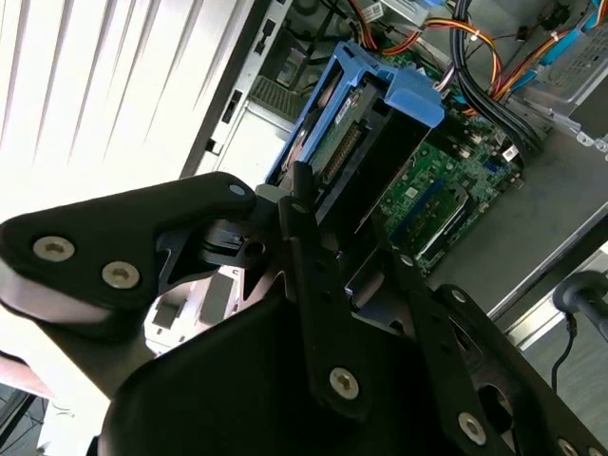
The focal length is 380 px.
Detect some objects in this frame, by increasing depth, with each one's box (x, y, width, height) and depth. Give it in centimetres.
black cable bundle: [450, 0, 92, 157]; 37.7 cm
green circuit board: [383, 51, 59, 30]; 40.4 cm
green circuit board: [379, 123, 143, 152]; 47.0 cm

